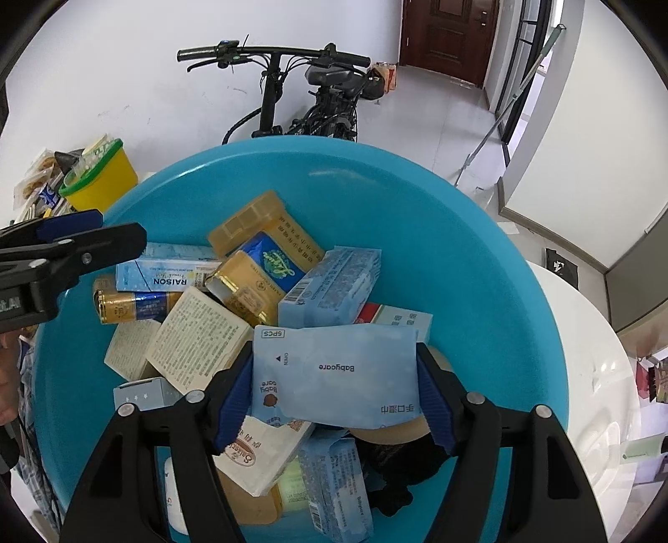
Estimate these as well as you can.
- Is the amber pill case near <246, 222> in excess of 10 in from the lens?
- Nope.
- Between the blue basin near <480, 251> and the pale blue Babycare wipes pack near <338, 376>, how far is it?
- Roughly 3.9 in.
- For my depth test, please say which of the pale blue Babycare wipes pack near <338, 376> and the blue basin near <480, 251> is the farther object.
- The farther one is the blue basin.
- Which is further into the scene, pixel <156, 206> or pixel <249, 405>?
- Pixel <156, 206> is farther.
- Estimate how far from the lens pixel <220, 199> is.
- I'd estimate 7.3 in.
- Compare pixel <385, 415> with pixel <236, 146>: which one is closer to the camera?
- It looks like pixel <385, 415> is nearer.
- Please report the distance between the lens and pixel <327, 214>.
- I'd say 7.4 in.
